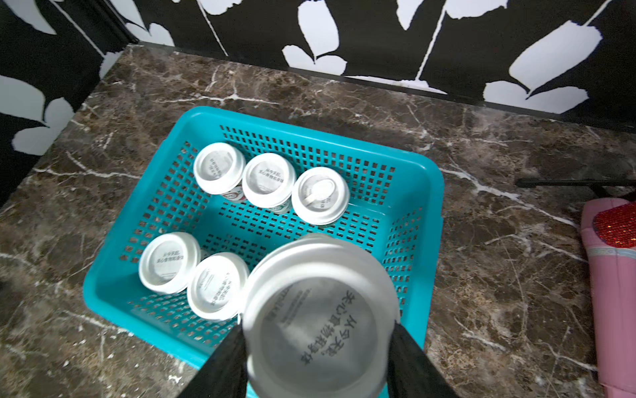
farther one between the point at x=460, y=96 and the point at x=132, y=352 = The point at x=460, y=96.
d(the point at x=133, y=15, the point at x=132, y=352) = 668 millimeters.
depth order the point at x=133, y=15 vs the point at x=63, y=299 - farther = The point at x=133, y=15.
